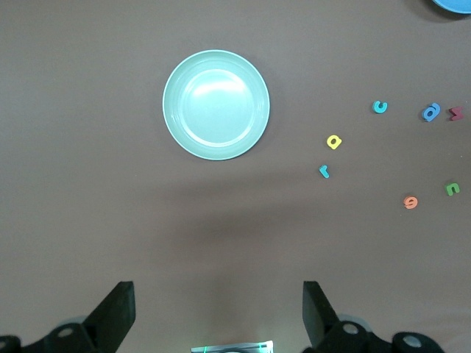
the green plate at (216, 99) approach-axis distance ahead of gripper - 0.39 meters
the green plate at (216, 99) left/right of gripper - left
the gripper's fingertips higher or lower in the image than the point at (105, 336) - higher
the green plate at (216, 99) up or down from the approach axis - up
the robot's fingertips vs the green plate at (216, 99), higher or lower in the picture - lower
